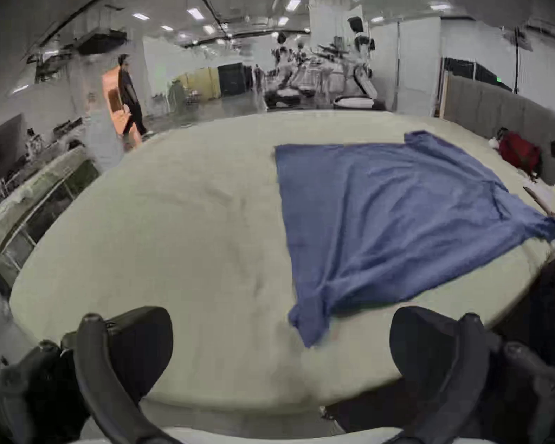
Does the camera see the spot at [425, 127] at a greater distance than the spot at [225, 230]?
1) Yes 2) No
1

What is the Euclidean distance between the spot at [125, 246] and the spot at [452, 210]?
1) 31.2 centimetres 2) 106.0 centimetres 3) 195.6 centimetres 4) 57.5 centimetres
4

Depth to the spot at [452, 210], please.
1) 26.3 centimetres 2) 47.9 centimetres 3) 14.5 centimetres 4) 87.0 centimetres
1

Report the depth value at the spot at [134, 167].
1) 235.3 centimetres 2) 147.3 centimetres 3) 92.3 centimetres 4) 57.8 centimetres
4

